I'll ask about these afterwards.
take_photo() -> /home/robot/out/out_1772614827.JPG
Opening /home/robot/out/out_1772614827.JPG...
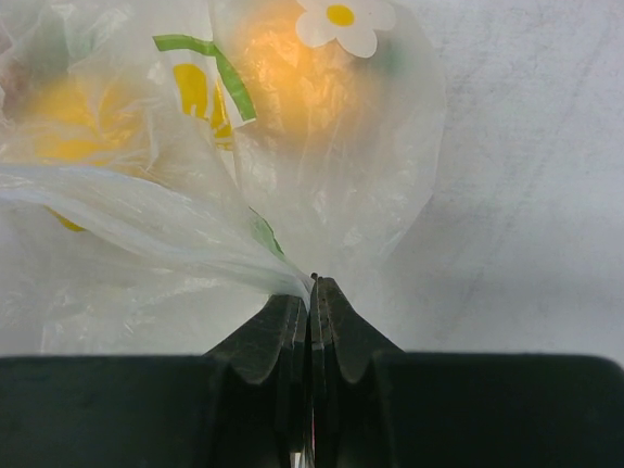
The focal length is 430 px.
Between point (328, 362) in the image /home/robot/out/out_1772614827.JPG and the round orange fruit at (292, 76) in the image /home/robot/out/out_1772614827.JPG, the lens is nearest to point (328, 362) in the image /home/robot/out/out_1772614827.JPG.
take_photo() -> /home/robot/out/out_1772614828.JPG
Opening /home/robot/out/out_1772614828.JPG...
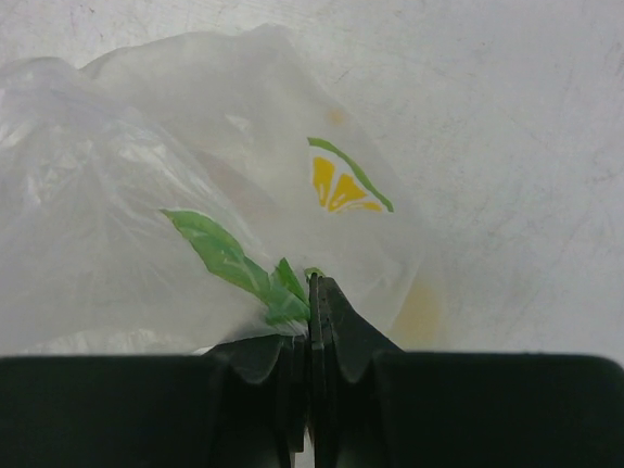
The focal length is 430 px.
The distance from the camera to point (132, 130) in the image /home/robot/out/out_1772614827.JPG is 10.4 inches.
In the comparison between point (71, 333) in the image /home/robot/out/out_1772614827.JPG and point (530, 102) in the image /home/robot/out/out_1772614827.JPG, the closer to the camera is point (530, 102) in the image /home/robot/out/out_1772614827.JPG.
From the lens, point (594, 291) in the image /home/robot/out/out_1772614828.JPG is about 13.6 inches away.
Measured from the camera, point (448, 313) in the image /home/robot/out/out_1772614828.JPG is 13.3 inches away.
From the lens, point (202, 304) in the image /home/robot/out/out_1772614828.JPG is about 12.7 inches away.
